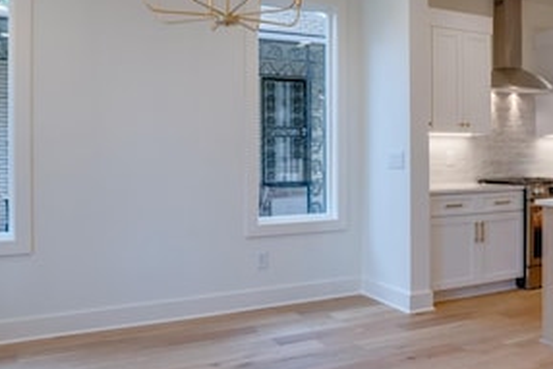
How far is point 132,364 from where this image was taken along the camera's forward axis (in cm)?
361

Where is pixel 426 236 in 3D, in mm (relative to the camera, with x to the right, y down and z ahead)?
(1187, 409, 4559)

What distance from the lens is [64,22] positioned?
4.15 meters

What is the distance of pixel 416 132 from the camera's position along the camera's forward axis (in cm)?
447

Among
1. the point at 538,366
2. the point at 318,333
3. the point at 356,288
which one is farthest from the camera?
the point at 356,288

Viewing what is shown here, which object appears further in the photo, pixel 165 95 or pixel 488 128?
pixel 488 128

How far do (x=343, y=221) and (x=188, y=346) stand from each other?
1722 millimetres

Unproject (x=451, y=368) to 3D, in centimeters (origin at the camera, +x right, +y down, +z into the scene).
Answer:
(100, 104, 331)

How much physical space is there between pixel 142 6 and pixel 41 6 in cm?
64

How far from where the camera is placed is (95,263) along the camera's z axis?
4.30 m

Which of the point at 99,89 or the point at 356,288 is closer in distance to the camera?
the point at 99,89

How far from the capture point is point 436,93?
4.92 m

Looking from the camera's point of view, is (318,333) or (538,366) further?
(318,333)

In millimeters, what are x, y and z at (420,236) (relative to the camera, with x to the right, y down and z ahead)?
(1132, 405, 4527)

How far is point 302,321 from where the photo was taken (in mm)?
4331

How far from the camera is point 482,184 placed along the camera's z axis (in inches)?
207

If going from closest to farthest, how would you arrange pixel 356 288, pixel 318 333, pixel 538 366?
pixel 538 366
pixel 318 333
pixel 356 288

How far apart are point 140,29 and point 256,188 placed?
1.42m

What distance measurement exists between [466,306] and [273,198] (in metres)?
1.78

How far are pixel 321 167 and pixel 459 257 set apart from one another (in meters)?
1.38

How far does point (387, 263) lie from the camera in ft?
15.7

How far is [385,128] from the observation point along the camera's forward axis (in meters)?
4.70

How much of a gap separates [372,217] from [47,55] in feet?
8.81
